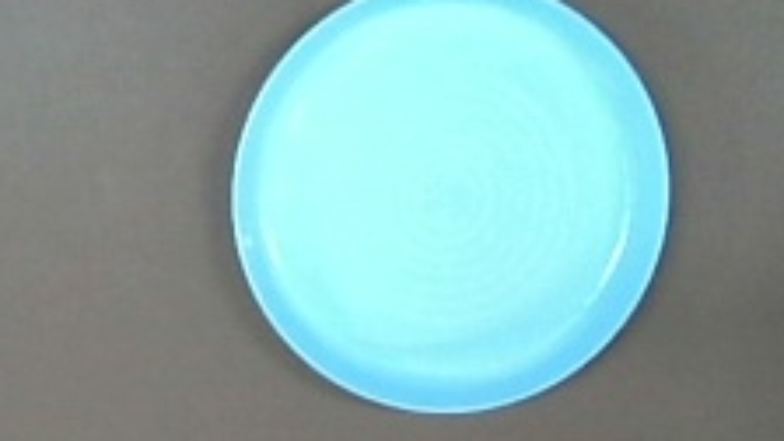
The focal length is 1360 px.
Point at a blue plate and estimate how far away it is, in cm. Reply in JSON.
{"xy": [453, 155], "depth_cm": 58.9}
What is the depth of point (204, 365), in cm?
62.1
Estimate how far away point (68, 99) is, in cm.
60.1
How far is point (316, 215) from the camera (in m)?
0.598
